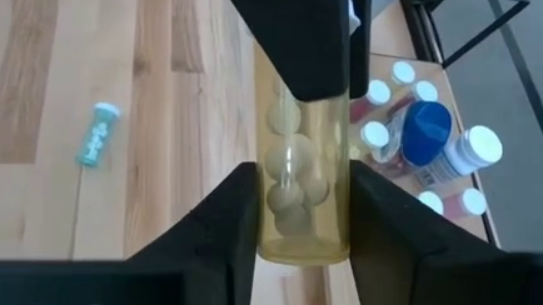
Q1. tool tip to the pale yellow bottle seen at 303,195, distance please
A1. 1.6 cm.

